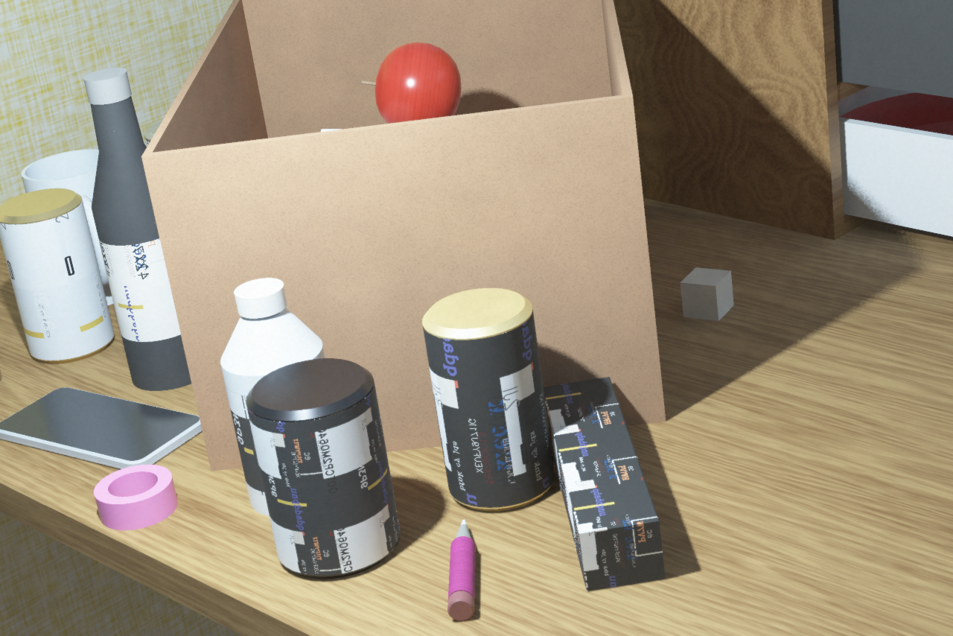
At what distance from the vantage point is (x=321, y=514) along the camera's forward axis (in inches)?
39.74

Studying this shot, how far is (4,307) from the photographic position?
149.2 centimetres

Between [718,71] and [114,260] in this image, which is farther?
[718,71]

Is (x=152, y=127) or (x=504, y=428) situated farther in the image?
(x=152, y=127)

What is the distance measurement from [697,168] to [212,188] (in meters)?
0.51

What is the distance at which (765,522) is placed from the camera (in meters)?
1.02

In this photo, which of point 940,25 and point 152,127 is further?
point 152,127

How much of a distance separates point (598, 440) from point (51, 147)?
2.797 ft

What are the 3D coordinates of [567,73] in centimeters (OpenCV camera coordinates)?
(7.5, -20.1, 146.5)

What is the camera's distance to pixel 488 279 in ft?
3.65

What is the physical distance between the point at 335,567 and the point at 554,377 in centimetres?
20.5

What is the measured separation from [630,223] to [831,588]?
266 millimetres

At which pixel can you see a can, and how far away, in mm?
[324, 467], 998 mm

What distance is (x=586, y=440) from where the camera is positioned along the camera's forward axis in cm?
106.2

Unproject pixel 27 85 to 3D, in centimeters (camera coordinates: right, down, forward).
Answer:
(-42.6, -22.0, 168.9)

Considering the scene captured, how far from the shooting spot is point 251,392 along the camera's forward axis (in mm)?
1018

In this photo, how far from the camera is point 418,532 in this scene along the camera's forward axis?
1.07 metres

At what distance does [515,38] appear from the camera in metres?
1.45
